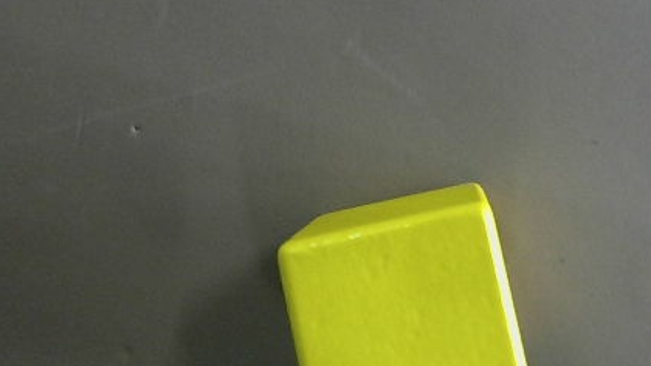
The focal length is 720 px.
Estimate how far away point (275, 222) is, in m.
0.212
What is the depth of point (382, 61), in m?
0.214
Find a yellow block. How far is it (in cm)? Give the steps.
Pixel: (396, 284)
Endpoints: (297, 347), (511, 302)
Size in pixels = √((511 - 297)² + (347 - 302)²) = 219 px
Actual size ≈ 4.9 cm
Distance = focal length × actual size / size in pixels = 720 × 4.9 / 219 = 16.1 cm
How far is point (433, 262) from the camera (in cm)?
16.2
